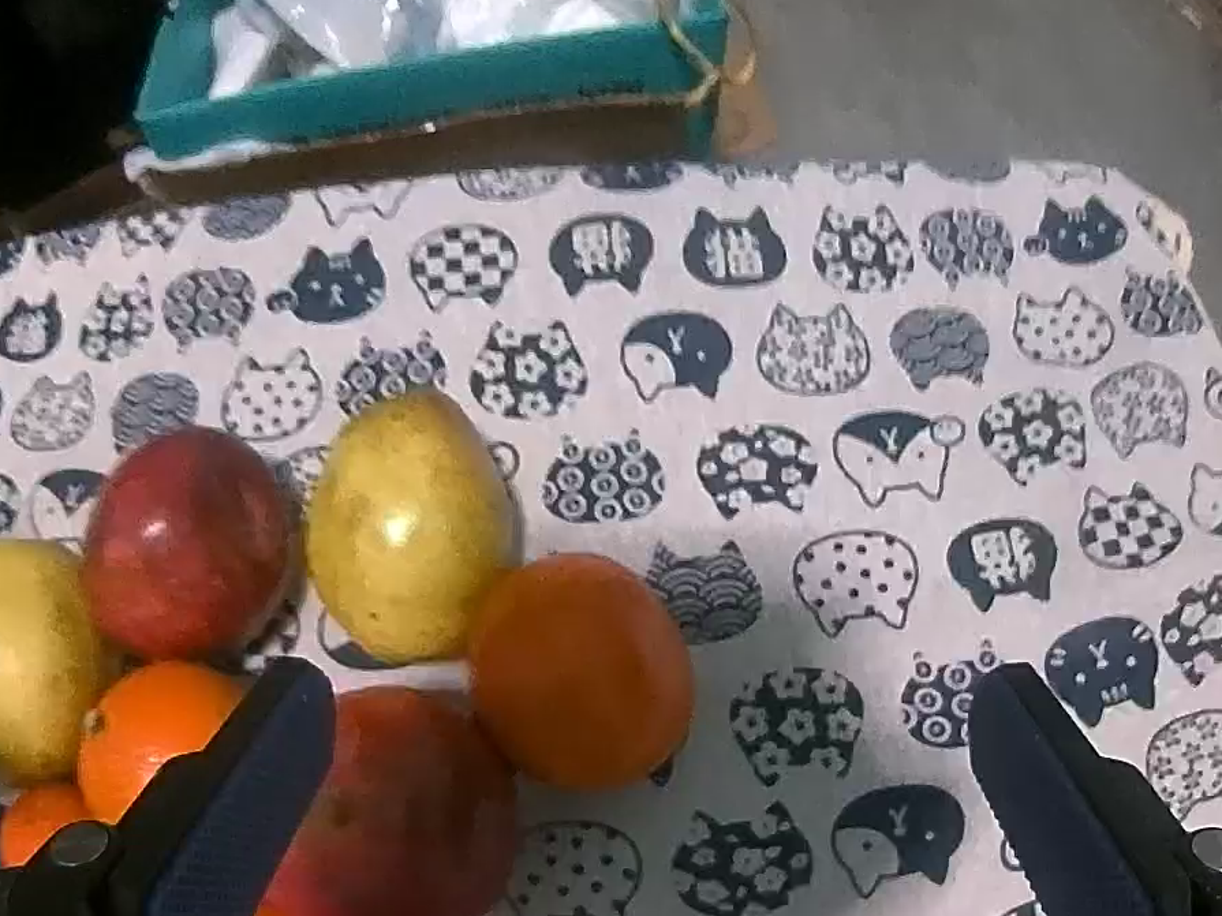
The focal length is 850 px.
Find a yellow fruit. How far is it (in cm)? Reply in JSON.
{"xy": [413, 513], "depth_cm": 22.0}
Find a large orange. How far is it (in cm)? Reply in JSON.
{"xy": [579, 661], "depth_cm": 20.4}
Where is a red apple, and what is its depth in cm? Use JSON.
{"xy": [193, 526], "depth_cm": 21.1}
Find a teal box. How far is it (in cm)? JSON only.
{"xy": [587, 63], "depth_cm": 43.6}
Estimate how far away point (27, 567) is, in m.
0.21
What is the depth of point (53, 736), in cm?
19.4
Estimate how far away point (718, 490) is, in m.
0.29
